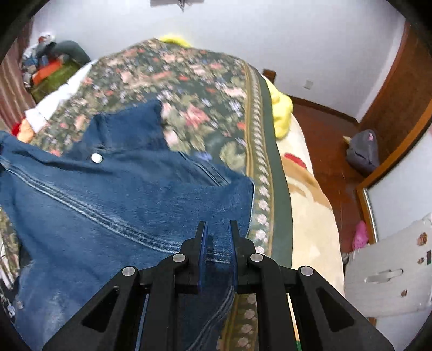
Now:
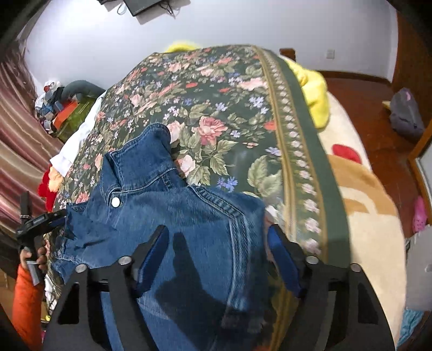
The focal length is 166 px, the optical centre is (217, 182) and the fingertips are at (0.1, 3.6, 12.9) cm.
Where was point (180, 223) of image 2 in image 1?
[167, 180]
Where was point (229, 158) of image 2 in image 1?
[208, 140]
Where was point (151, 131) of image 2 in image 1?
[151, 103]
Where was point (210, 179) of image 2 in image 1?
[189, 152]
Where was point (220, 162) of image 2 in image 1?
[200, 141]
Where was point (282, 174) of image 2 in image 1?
[246, 158]
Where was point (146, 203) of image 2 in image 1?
[132, 161]
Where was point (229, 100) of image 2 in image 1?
[213, 99]
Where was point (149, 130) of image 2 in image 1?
[149, 103]
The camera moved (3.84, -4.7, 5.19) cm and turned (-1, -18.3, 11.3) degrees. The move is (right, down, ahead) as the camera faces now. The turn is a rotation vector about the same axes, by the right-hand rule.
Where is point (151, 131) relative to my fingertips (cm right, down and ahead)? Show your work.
Same point in image 1: (151, 103)
Lens distortion: too large to triangulate
Depth: about 21.4 cm
Right of the camera: about -9.3 cm
Down from the camera: about -7.2 cm
Offset = (right, down, depth) - fingertips = (-9.3, -7.2, 21.4) - (0.1, 3.6, 12.9) = (-9.4, -10.8, 8.5) cm
Between the fingers? no
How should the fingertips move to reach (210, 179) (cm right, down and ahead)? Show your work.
Same point in image 1: (189, 152)
Lens distortion: small
Without the rotation = (189, 152) rotated by (1, 18.3, -11.3) degrees = (236, 150)
Shift in y = 150 - 179 = -29 px
Pixels from centre = 150 - 182 = -32 px
Depth = (focal length * move down - pixels from centre * move ahead) / shift = (166 * (-4.7) - (-32) * 5.19) / (-29) = (-780.2 - (-166.08)) / (-29) = -614.12 / (-29) = 21.2 cm
Right of the camera = (x - centre x) * depth / focal length = (210 - 217) * 21.2 / 166 = -0.9 cm
Down from the camera = (y - centre y) * depth / focal length = (179 - 182) * 21.2 / 166 = -0.4 cm
Offset = (right, down, depth) - fingertips = (-0.9, -0.4, 21.2) - (0.1, 3.6, 12.9) = (-1.0, -4.0, 8.3) cm
Between the fingers? no
